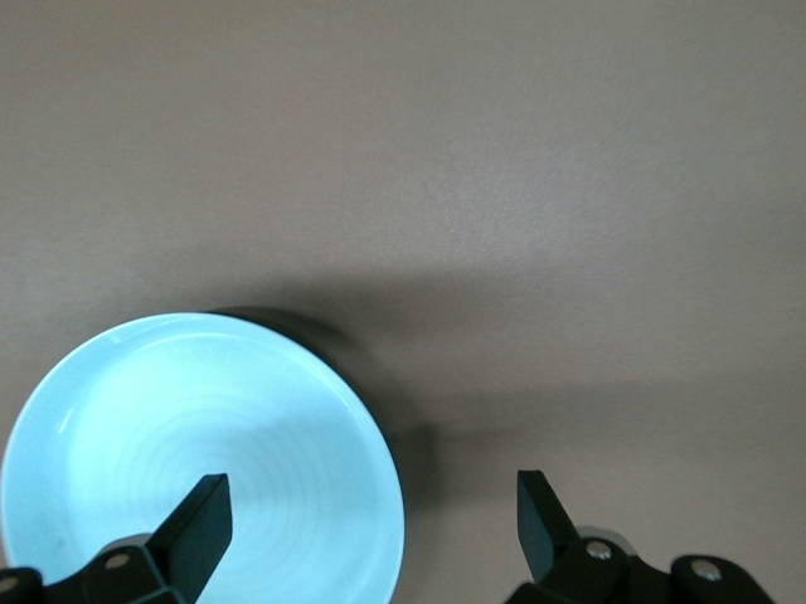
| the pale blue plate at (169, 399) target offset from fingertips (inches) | left 4.1, up 0.2, forward 2.9 |
